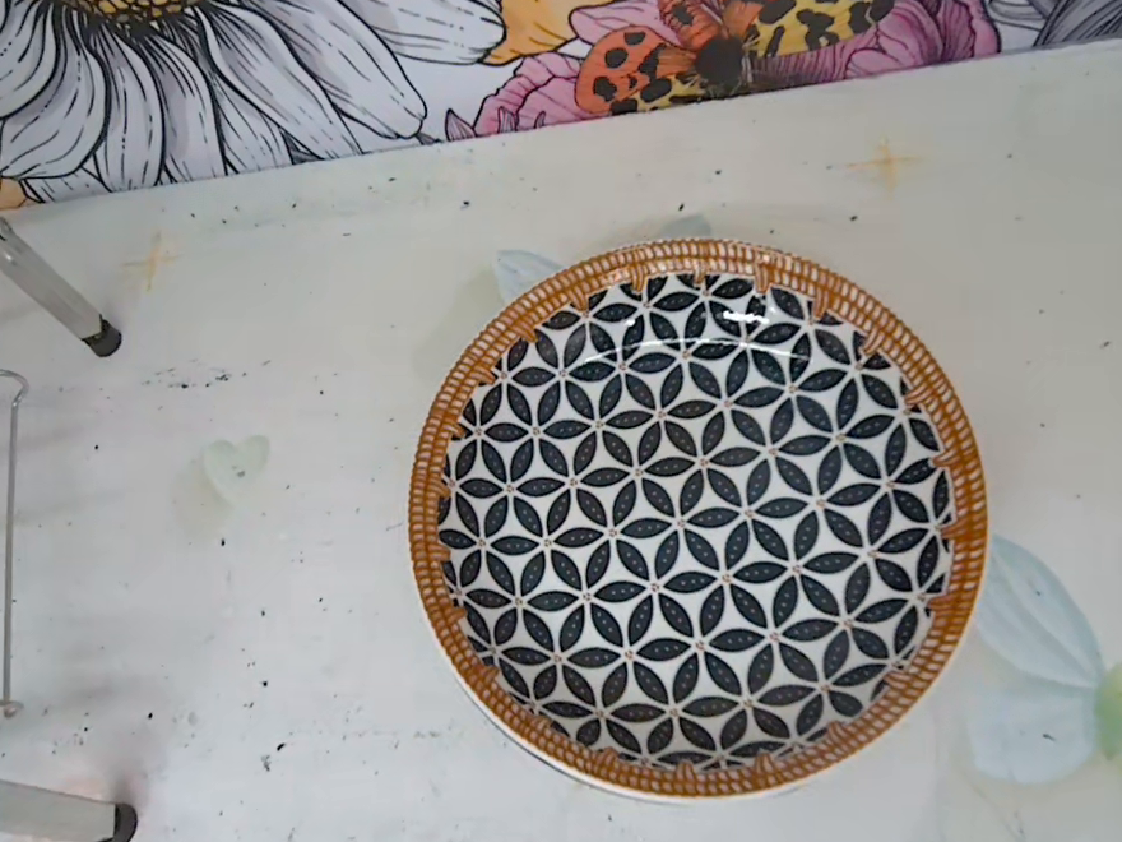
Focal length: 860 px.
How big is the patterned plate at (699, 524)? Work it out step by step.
Actual span: about 20.0 cm
Opposite edges: (413, 565), (981, 475)
Span in the image = sqrt((981 - 413)^2 + (565 - 475)^2) = 575 px
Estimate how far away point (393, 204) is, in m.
0.446
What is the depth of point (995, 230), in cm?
37.6
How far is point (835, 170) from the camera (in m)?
0.404
